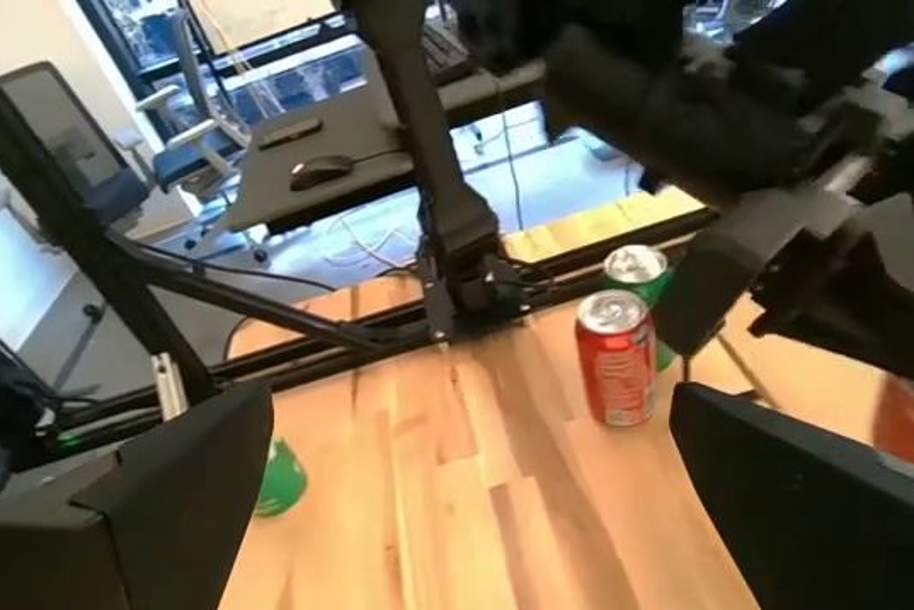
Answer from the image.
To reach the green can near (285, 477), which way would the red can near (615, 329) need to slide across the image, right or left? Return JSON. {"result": "left"}
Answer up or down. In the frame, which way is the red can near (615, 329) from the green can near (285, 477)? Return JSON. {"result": "up"}
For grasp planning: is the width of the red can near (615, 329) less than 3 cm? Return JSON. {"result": false}
